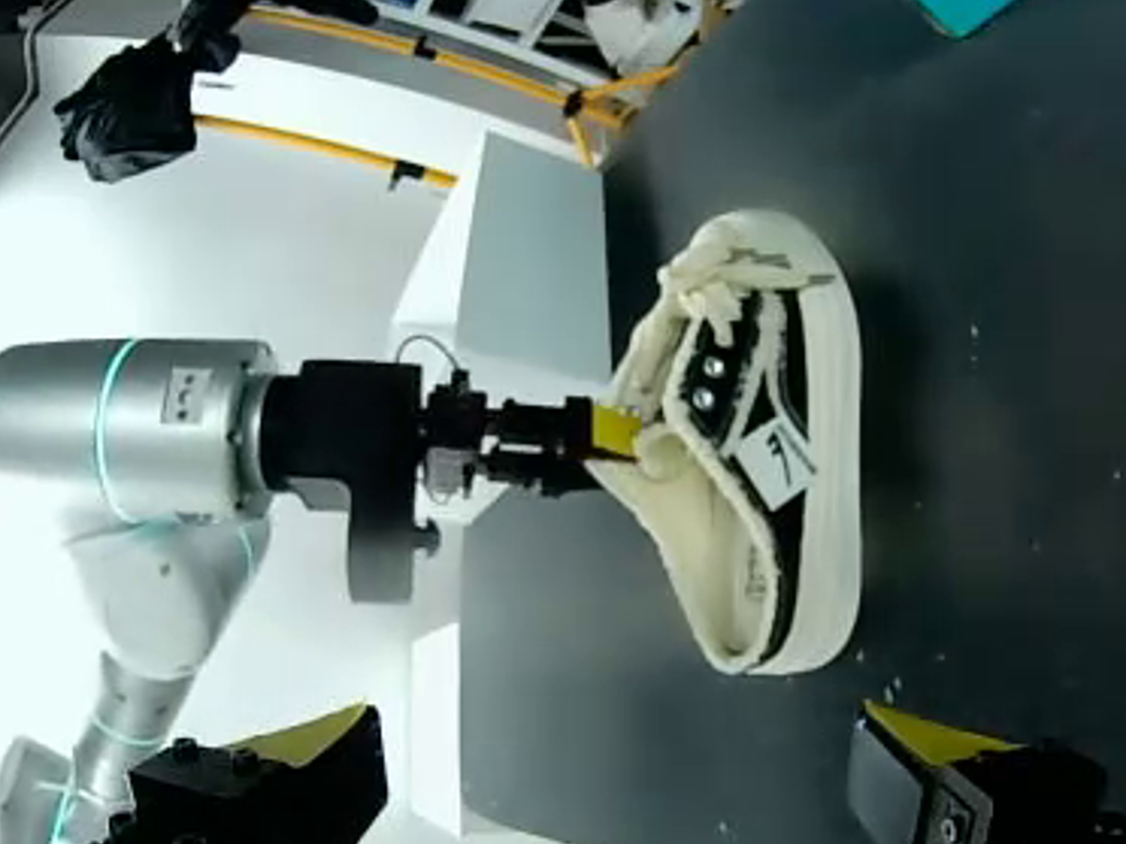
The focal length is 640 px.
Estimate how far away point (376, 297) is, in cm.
173.3
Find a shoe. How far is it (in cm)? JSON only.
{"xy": [743, 364], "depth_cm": 28.2}
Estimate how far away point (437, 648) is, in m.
1.349
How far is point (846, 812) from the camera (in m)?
0.262
